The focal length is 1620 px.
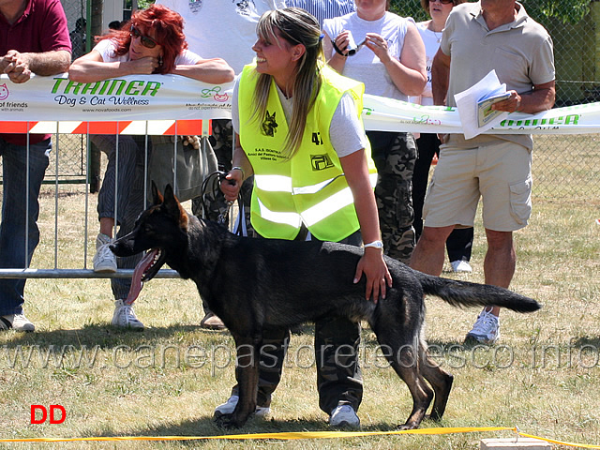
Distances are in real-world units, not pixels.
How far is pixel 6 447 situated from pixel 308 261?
5.40ft

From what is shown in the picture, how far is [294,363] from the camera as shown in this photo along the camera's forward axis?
9.88 metres

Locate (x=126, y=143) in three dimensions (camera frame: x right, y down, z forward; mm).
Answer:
(-1214, -566, 11289)

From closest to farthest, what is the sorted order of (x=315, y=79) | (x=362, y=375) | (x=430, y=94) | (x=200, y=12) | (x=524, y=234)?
(x=315, y=79) < (x=362, y=375) < (x=200, y=12) < (x=430, y=94) < (x=524, y=234)

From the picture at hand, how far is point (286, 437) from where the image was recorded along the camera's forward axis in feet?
24.2

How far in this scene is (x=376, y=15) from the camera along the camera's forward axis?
11633mm

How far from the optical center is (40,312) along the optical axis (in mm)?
11914

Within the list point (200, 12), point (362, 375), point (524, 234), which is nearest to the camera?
point (362, 375)

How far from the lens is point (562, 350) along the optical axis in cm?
1025

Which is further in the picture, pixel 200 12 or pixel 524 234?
pixel 524 234

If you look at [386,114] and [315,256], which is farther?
[386,114]

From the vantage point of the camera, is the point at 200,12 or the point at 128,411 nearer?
the point at 128,411

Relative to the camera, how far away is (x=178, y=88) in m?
10.8

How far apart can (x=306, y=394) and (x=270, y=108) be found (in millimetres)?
1974

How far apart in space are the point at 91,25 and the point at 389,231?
974 centimetres

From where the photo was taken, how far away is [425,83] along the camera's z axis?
11.5 m

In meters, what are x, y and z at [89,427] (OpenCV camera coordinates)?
(-1.03, 0.99, 7.88)

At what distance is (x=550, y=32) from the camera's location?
4419 centimetres

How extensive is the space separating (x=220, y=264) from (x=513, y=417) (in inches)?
65.4

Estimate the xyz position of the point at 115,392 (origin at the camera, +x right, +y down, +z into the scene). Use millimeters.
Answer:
(-1004, 912, 8812)

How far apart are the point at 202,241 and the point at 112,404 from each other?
3.99 feet

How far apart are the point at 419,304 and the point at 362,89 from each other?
105cm

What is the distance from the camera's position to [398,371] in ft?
25.0
